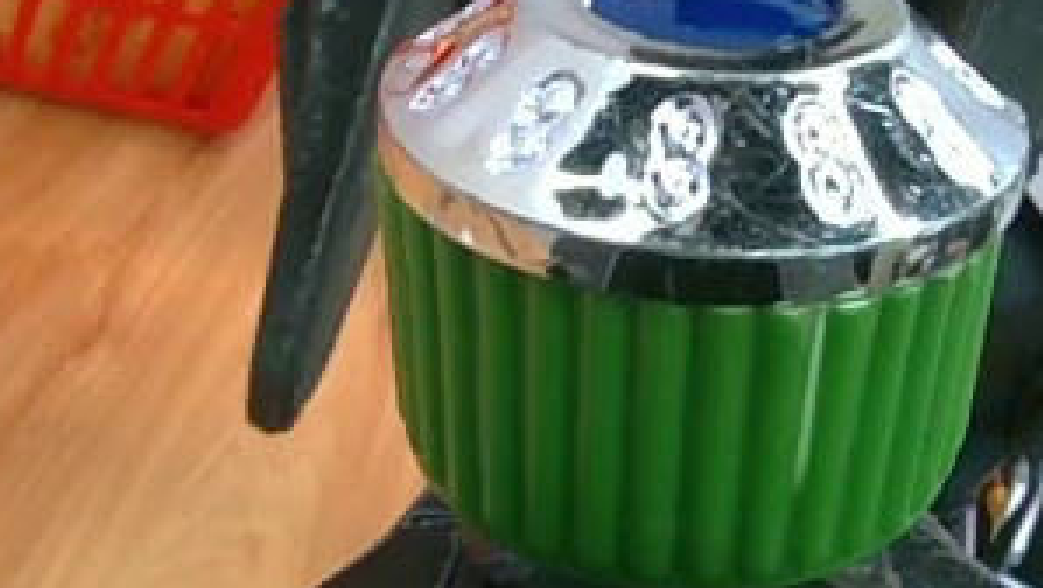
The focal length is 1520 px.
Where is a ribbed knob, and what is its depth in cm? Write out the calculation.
Position in the image: (705, 162)
Edge pixels: (390, 264), (992, 264)
Size in pixels = 992 − 390 = 602 px
Actual size ≈ 3.4 cm
Distance from the camera = focal length × actual size / size in pixels = 1520 × 3.4 / 602 = 8.6 cm
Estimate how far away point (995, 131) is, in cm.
8.8
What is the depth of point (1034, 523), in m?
0.648
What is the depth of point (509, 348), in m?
0.084
